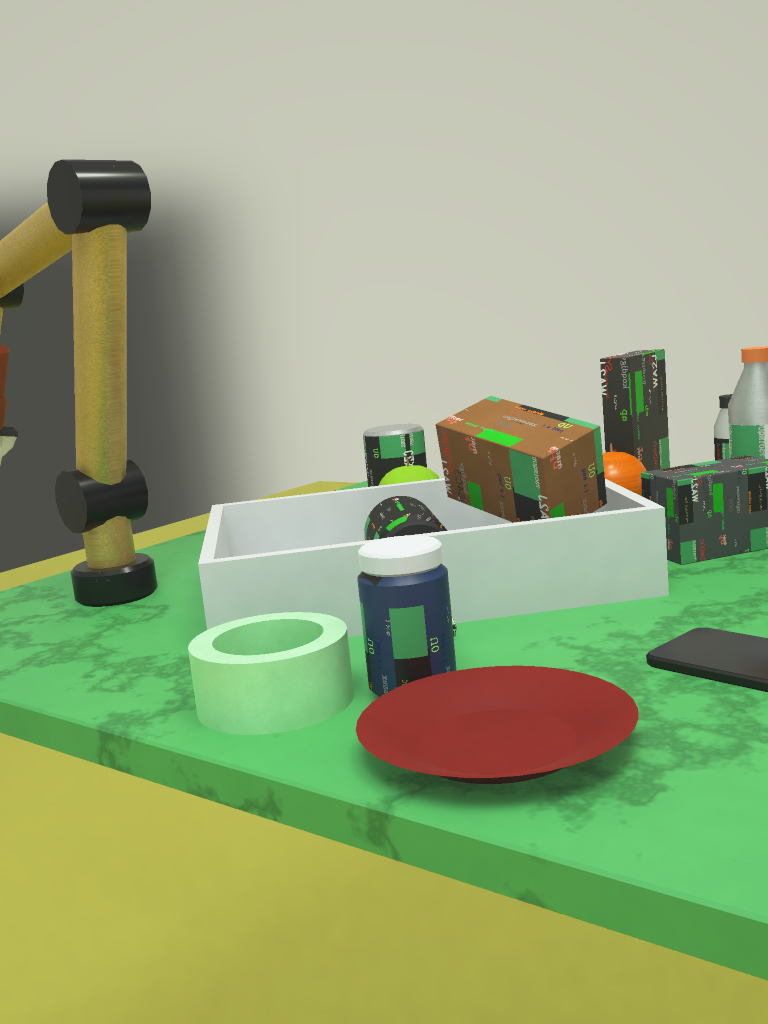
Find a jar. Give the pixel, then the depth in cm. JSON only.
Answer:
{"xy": [405, 611], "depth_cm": 68.8}

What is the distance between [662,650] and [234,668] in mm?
294

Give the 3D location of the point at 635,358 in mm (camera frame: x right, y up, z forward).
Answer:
(288, 176, 1217)

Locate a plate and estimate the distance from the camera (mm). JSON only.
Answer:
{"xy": [497, 723], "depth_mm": 650}

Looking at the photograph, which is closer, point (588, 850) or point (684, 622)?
point (588, 850)

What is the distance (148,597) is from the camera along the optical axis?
1045 millimetres

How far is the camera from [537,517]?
907mm

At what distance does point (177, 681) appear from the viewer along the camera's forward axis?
795mm

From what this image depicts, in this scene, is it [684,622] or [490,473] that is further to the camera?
[490,473]

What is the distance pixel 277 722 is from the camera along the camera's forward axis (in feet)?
2.226

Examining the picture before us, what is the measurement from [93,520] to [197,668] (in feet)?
1.197

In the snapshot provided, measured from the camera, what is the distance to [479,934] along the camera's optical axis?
2018 millimetres

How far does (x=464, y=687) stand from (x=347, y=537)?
429 millimetres

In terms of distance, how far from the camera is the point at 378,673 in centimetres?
70.6

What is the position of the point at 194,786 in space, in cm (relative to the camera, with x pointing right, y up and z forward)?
(-11.9, -17.2, 66.6)

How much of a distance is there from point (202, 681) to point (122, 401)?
394mm

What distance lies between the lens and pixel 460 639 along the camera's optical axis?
82.6 cm

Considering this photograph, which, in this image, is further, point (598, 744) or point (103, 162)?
point (103, 162)

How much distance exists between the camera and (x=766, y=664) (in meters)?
0.691
